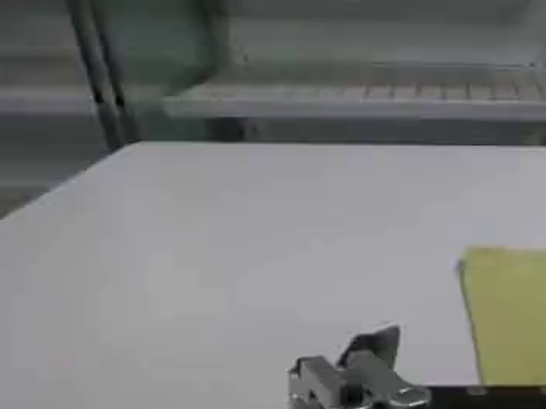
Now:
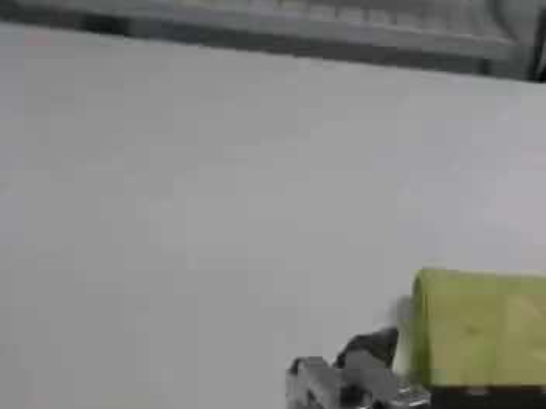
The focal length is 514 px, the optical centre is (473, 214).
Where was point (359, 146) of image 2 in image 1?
[461, 220]
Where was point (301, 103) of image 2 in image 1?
[409, 185]
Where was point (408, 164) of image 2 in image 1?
[504, 233]
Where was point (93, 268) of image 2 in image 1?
[291, 330]
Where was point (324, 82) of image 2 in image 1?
[424, 165]
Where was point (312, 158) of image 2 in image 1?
[427, 233]
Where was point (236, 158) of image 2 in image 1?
[370, 238]
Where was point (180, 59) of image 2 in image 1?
[309, 157]
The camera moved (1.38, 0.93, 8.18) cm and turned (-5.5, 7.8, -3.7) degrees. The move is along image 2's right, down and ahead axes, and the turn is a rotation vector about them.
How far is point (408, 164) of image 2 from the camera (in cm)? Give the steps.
Same point in image 1: (504, 233)
Lens distortion: small
Without the rotation = (504, 233) rotated by (5.5, -7.8, 3.7) degrees = (434, 183)
Parallax in x = 434 − 408 = 26 px
Pixels from centre = 434 − 473 = -39 px
Depth = (focal length × move right − pixels from centre × move ahead) ÷ parallax = (514 × 1.38 − (-39) × 8.18) ÷ 26 = (709.32 − (-319.02)) ÷ 26 = 1028.34 ÷ 26 = 39.6 cm
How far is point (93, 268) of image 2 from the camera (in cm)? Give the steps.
Same point in image 1: (291, 330)
Lens distortion: small
Without the rotation = (291, 330) rotated by (5.5, -7.8, 3.7) degrees = (206, 270)
Parallax in x = 206 − 93 = 113 px
Pixels from centre = 206 − 473 = -267 px
Depth = (focal length × move right − pixels from centre × move ahead) ÷ parallax = (514 × 1.38 − (-267) × 8.18) ÷ 113 = (709.32 − (-2184.06)) ÷ 113 = 2893.38 ÷ 113 = 25.6 cm
